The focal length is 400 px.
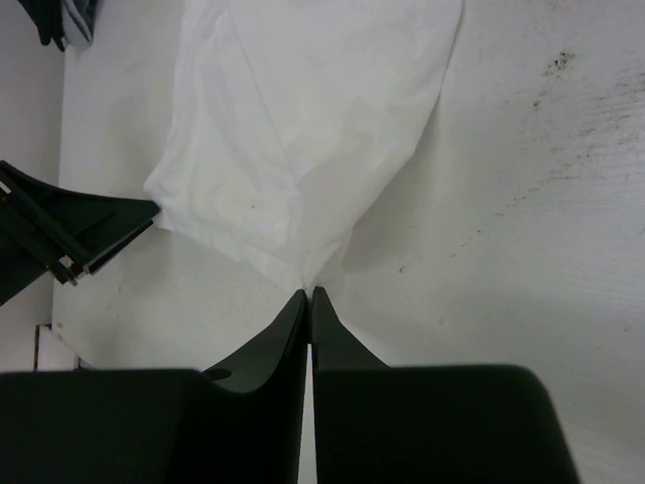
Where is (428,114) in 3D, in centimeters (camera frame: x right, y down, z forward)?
(5.3, -6.7, 20.2)

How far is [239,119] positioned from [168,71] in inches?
5.71

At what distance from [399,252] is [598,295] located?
9.1cm

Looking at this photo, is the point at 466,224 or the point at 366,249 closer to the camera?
the point at 466,224

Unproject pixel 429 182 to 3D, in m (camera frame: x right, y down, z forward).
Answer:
(0.054, -0.032, 0.201)

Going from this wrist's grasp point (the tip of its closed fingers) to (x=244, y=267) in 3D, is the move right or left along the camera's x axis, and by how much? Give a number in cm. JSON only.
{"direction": "left", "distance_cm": 5.6}

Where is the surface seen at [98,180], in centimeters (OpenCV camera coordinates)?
(-29.8, -8.5, 51.9)

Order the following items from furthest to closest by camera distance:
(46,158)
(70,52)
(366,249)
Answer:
(46,158), (70,52), (366,249)

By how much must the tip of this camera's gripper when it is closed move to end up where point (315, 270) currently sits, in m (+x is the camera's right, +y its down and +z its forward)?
(0.000, -0.003, 0.104)

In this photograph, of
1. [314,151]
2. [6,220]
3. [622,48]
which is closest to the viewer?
[622,48]

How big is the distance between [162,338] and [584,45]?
0.390 metres

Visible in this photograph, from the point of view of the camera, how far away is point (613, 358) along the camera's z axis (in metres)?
0.149

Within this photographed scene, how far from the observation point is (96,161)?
52.6cm

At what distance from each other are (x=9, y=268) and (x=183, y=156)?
0.536ft

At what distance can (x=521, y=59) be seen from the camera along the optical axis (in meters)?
0.173

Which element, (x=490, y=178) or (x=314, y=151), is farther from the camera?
(x=314, y=151)

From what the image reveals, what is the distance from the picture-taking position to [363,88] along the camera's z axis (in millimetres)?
229

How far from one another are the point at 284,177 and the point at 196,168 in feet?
0.390

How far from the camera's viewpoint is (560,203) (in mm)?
162

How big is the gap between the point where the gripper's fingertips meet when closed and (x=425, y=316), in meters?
0.079

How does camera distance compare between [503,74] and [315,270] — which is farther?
[315,270]

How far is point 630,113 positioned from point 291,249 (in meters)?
0.189

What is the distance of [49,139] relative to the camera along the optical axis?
26.93 inches

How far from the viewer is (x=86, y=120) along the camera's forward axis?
0.558 metres

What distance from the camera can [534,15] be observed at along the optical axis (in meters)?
0.170

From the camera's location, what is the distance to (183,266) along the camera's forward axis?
36.4cm

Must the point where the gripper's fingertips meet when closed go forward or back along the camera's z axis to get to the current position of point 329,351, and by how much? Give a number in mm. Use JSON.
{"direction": "back", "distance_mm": 62}
